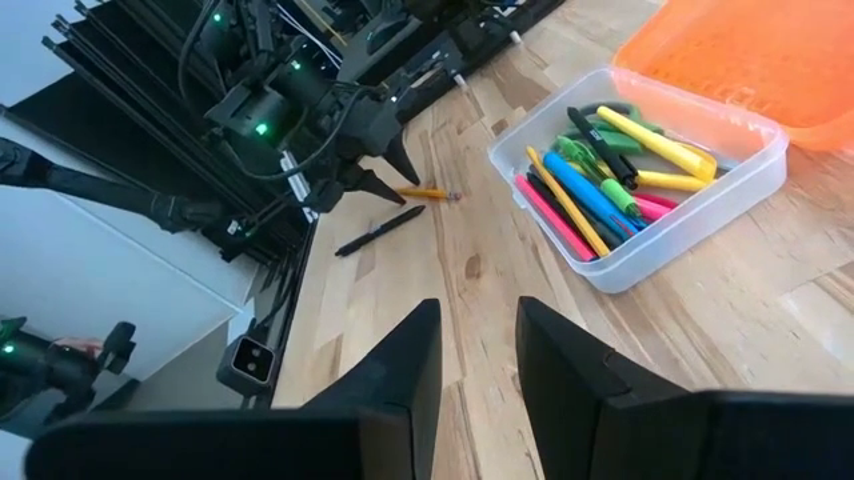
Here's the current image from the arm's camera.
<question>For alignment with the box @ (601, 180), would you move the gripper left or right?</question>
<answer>To grasp the box @ (601, 180), the jaws have to slide right.</answer>
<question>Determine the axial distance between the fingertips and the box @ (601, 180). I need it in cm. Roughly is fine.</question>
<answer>The approach depth from the fingertips to the box @ (601, 180) is about 22 cm.</answer>
